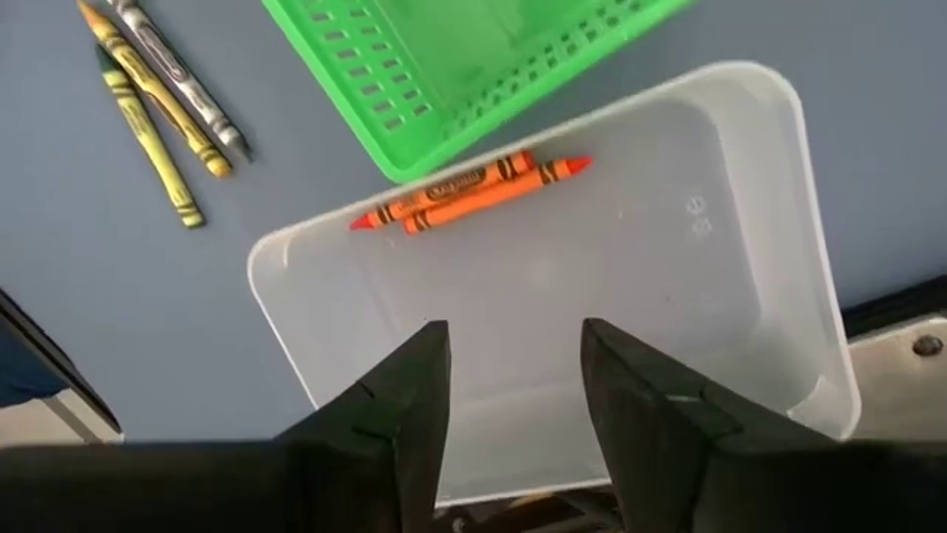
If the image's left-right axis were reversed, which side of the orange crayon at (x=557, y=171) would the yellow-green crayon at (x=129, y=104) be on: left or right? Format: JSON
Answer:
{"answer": "right"}
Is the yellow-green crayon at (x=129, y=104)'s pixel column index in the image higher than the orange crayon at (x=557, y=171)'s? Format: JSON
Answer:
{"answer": "no"}
